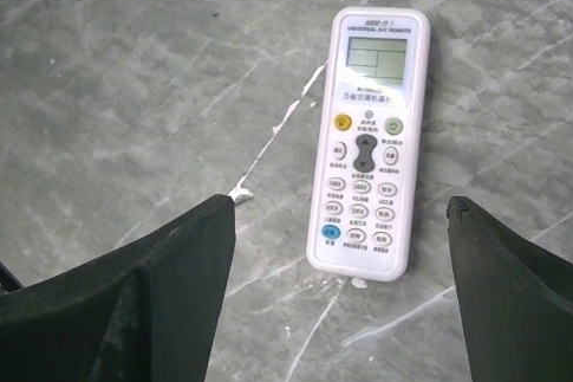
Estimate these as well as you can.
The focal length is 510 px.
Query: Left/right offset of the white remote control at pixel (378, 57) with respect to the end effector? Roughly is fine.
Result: right: 15 mm
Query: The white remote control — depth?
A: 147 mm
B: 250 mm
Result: B
